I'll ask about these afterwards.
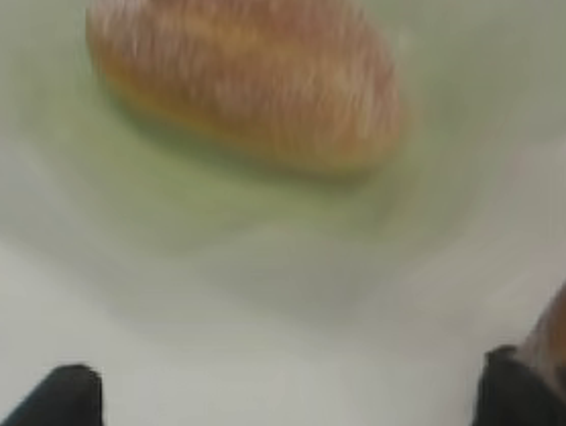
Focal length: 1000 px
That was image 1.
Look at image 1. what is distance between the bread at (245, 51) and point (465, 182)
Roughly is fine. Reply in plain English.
The real-world distance between the bread at (245, 51) and point (465, 182) is approximately 10 centimeters.
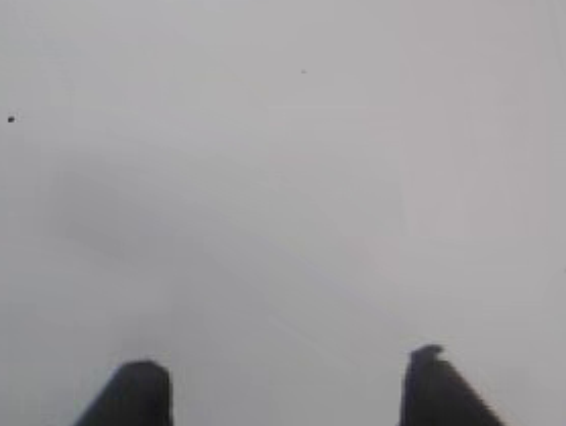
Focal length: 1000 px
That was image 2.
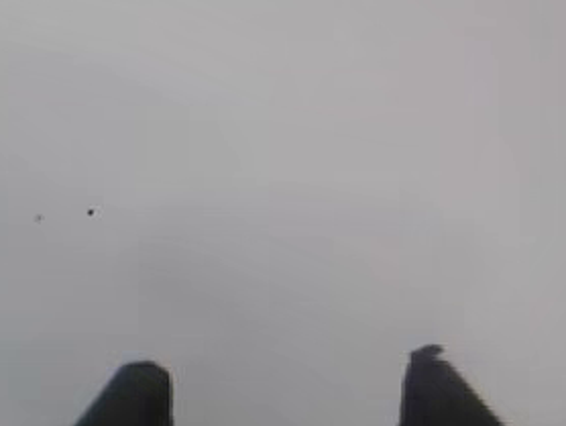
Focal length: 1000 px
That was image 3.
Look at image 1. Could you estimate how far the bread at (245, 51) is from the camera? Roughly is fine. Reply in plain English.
The depth of the bread at (245, 51) is 29 centimeters.
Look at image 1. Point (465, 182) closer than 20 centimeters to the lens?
no
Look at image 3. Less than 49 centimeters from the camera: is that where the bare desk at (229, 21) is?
yes
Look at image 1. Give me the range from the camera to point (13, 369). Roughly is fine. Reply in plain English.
Relative to the camera, point (13, 369) sits at a depth of 29 centimeters.
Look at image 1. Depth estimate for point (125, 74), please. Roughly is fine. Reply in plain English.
From where the picture was taken, point (125, 74) is about 31 centimeters away.
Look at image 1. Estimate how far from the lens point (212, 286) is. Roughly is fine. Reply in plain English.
Point (212, 286) has a depth from the camera of 32 centimeters.
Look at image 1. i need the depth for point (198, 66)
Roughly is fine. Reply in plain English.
Point (198, 66) lies at roughly 30 centimeters from the camera.
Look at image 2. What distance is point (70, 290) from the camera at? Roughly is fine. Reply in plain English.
Relative to the camera, point (70, 290) sits at a depth of 26 centimeters.
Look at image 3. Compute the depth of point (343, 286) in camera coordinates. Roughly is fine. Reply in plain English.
Relative to the camera, point (343, 286) sits at a depth of 27 centimeters.
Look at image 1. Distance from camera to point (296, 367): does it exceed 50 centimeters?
no
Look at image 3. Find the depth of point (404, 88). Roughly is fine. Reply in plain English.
The range from the camera to point (404, 88) is 27 centimeters.
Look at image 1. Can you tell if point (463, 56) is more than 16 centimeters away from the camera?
yes
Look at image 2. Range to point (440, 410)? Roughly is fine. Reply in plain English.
The depth at point (440, 410) is 10 centimeters.
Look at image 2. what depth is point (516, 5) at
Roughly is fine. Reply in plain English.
The distance between the camera and point (516, 5) comes out to 27 centimeters.
